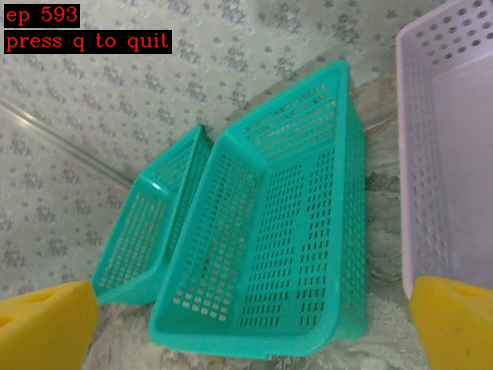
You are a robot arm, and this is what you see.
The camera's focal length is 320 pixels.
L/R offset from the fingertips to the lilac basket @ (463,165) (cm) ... right: 22
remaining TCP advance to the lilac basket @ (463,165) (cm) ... 22
